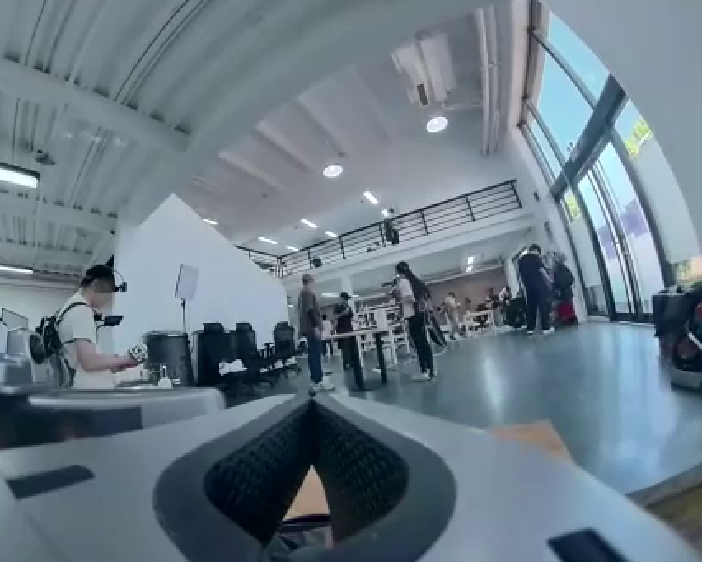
measured distance the surface at (287, 45) to the surface at (297, 45):
0.3 feet
depth of the surface at (182, 127):
5.2 feet
dist the surface at (165, 386) to the surface at (131, 124):
6.6 feet
measured depth of the surface at (165, 386):
4.7 feet
